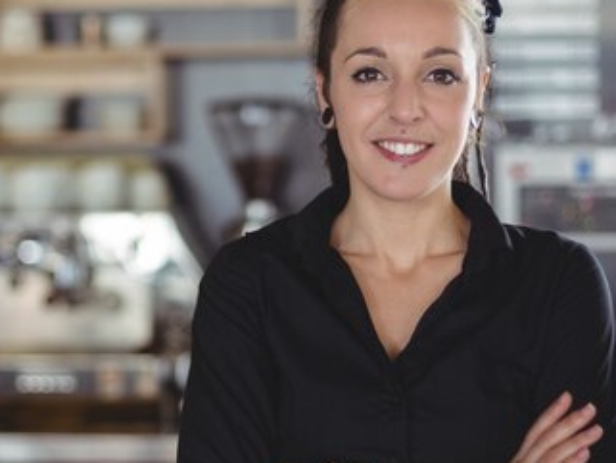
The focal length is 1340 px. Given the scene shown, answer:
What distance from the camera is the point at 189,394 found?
1652 mm

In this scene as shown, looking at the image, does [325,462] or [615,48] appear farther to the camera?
[615,48]

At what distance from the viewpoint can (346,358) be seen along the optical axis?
5.27 ft

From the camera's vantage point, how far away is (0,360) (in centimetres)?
405

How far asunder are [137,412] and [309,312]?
8.12 ft

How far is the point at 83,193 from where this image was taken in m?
4.34

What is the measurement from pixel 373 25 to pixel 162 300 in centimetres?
263

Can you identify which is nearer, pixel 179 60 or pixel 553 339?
pixel 553 339

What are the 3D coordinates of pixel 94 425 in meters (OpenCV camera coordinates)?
(-0.64, 0.59, 4.01)

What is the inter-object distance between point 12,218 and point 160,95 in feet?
2.07

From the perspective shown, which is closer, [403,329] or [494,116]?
[403,329]

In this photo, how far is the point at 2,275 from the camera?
417cm

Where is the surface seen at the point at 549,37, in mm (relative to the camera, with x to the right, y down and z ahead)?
(758, -609, 4279)

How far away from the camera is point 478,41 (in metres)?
1.69

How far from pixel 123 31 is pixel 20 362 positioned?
1.16 metres

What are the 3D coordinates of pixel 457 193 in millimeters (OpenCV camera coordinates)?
(196, -50, 1778)

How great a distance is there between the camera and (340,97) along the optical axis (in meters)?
1.66

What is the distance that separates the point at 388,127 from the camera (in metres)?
1.62

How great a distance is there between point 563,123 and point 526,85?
0.54 ft

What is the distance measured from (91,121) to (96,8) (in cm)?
40

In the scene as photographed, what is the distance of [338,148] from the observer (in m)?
1.80
